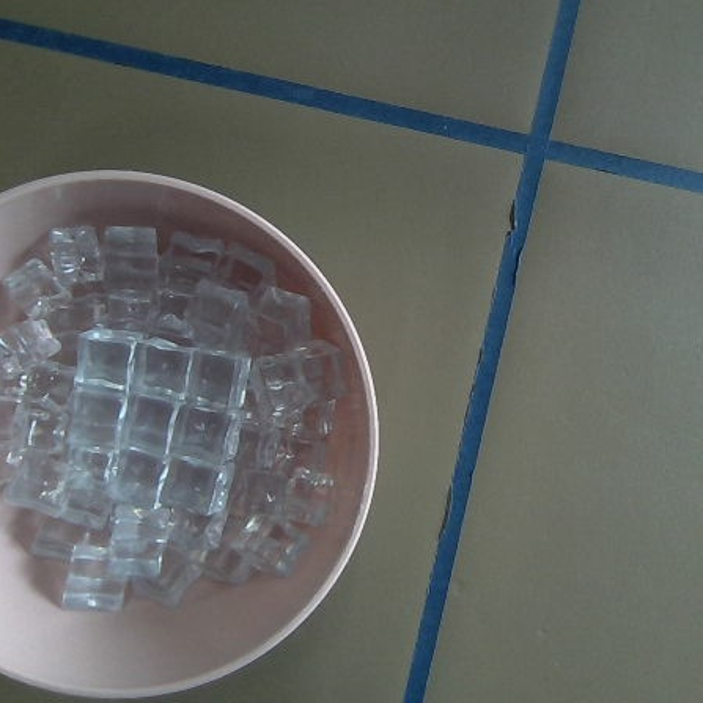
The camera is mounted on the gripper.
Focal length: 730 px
Please work out how wide the ice located at x=33, y=287 is. I need it in m. Leave out the unit.
=> 0.02
